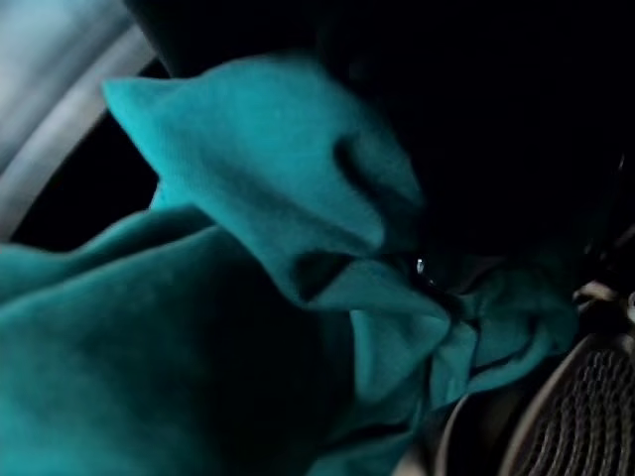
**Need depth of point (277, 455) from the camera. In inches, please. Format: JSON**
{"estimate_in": 2.4}

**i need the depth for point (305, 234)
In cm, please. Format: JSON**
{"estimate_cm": 6.0}

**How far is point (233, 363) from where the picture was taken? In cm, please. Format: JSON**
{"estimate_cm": 5.5}

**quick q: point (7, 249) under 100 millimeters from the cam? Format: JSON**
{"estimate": true}

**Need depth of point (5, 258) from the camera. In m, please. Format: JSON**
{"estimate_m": 0.053}

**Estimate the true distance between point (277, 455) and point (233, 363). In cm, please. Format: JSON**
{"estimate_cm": 2.2}

